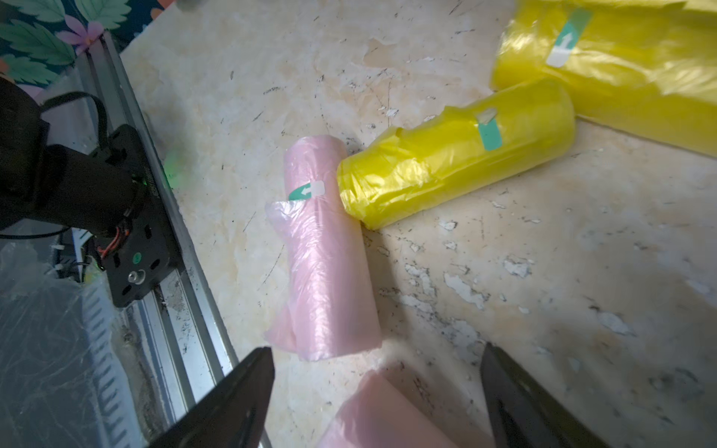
The camera is separated from the surface at (241, 181) by 9.4 in.
Between the surface at (372, 83) and the surface at (418, 286), the nearer to the camera turns out to be the surface at (418, 286).
Measured point to point, the surface at (122, 145) and the surface at (462, 307) are 15.2 in apart.
When the surface at (462, 307) and the surface at (122, 145) are compared by camera distance, the farther is the surface at (122, 145).
The surface at (213, 73) appears at a camera distance of 11.4 in.
The surface at (187, 347) appears at a camera distance of 8.3 in.
In the real scene, the surface at (187, 347) and the surface at (213, 73) are separated by 10.7 in, point to point.
